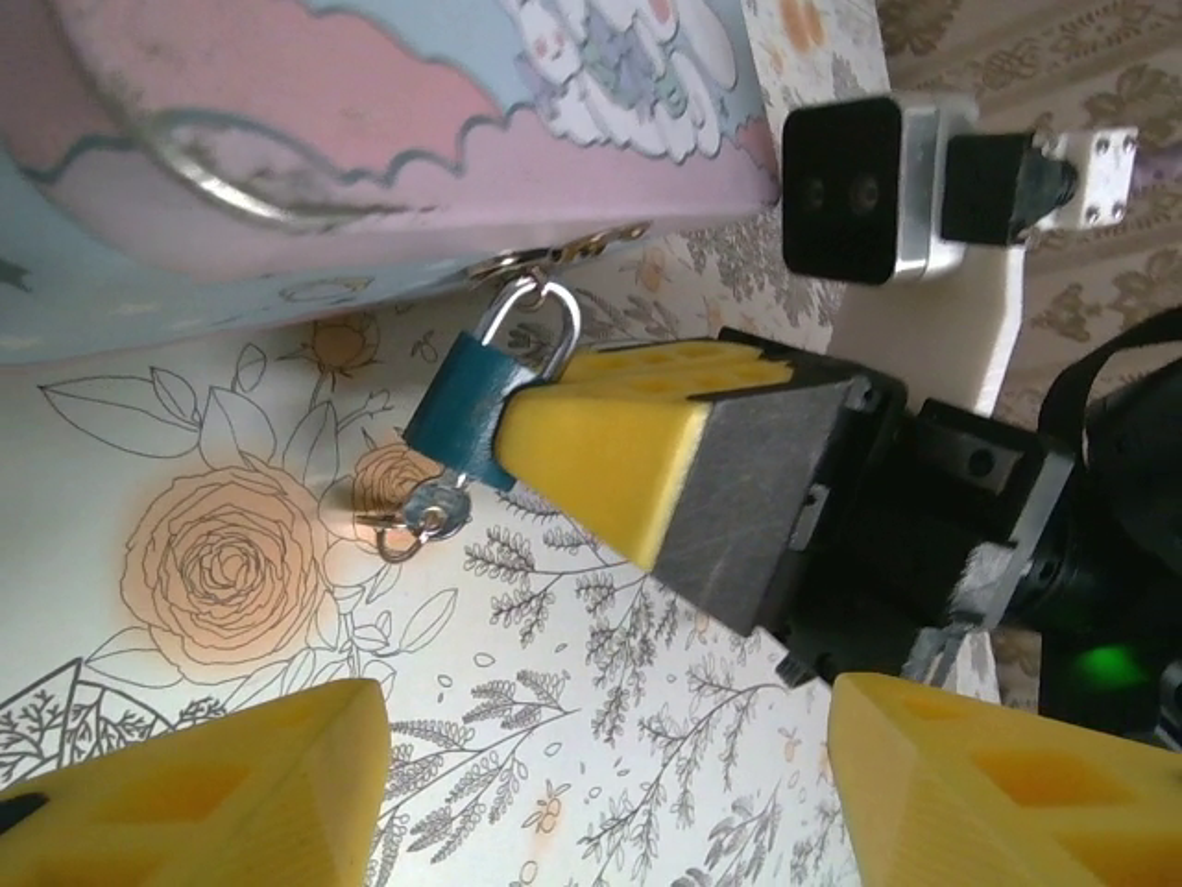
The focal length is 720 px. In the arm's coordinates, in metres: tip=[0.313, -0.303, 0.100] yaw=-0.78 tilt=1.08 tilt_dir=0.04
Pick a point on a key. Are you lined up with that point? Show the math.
Key: pixel (436, 503)
Where the gripper would land if lowered straight down: (285, 683)
Gap right in the image ≈ 0.012 m
Gap up in the image ≈ 0.035 m
Image right, in the arm's axes = (cos(yaw), sin(yaw)) = (cos(-0.78), sin(-0.78)) = (0.711, -0.703)
Image up, in the arm's axes = (-sin(yaw), cos(yaw)) = (0.703, 0.711)
Move = gap right * image right + gap up * image up = 0.012 * (0.711, -0.703) + 0.035 * (0.703, 0.711) = (0.033, 0.016) m
Goal = tip + move = (0.313, -0.303) + (0.033, 0.016) = (0.346, -0.287) m
Length of the move = sqrt(0.033^2 + 0.016^2) = 0.037 m
Lined up (within 0.02 m)? 0.037 >= 0.02, so no
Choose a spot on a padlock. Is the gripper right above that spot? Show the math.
Padlock: pixel (458, 411)
Where the gripper would land if lowered straight down: (285, 683)
Gap right in the image ≈ 0.005 m
Gap up in the image ≈ 0.050 m
Image right, in the arm's axes = (cos(yaw), sin(yaw)) = (cos(-0.78), sin(-0.78)) = (0.711, -0.703)
Image up, in the arm's axes = (-sin(yaw), cos(yaw)) = (0.703, 0.711)
Move = gap right * image right + gap up * image up = 0.005 * (0.711, -0.703) + 0.050 * (0.703, 0.711) = (0.039, 0.032) m
Goal = tip + move = (0.313, -0.303) + (0.039, 0.032) = (0.352, -0.271) m
Length of the move = sqrt(0.039^2 + 0.032^2) = 0.050 m
Lined up (within 0.02 m)? 0.050 >= 0.02, so no
